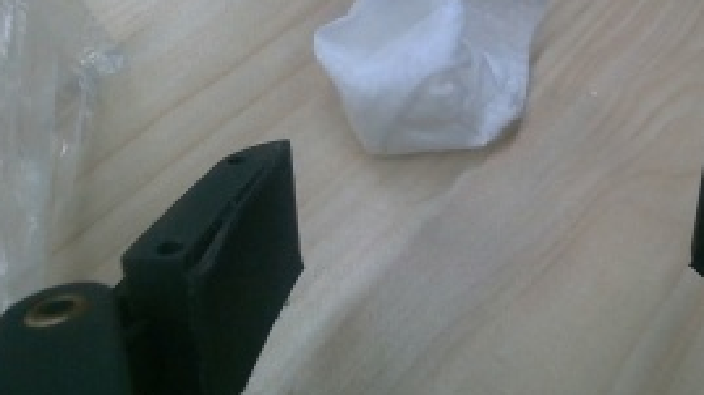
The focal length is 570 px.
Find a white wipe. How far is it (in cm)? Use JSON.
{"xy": [422, 53], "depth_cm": 14.7}
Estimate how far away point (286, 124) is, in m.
0.167
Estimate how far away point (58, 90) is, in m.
0.154
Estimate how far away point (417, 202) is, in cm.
15.7
